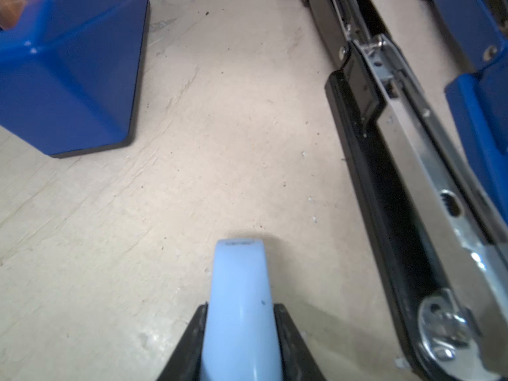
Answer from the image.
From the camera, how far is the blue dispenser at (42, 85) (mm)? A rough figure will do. 103
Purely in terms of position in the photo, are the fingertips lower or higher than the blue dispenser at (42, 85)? lower
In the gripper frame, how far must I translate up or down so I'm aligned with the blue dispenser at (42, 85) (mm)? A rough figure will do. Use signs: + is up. 83
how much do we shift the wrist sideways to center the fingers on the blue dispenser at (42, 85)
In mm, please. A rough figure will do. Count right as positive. -91
